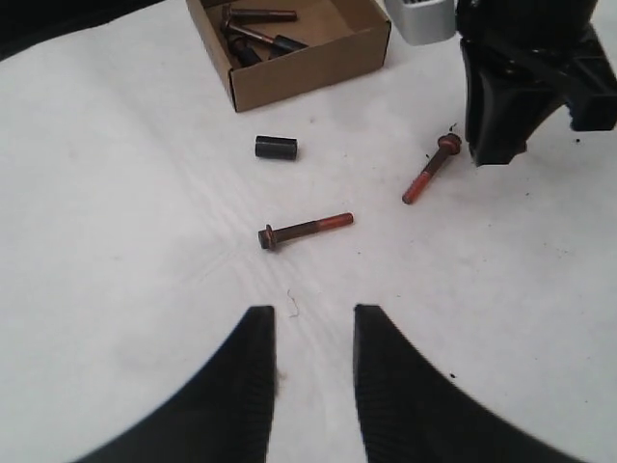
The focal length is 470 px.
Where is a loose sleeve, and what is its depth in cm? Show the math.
Position in the image: (277, 147)
Opposite edges: (254, 146), (296, 150)
Apparent size = √((296 - 254)² + (150 - 146)²) = 42 px
Physical size ≈ 3.5 cm
Depth = focal length · physical size / apparent size = 470 · 3.5 / 42 = 39.2 cm
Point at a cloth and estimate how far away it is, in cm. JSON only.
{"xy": [117, 242], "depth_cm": 35.9}
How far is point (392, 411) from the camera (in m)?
0.077
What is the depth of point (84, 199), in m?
0.378
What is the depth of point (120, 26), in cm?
48.2
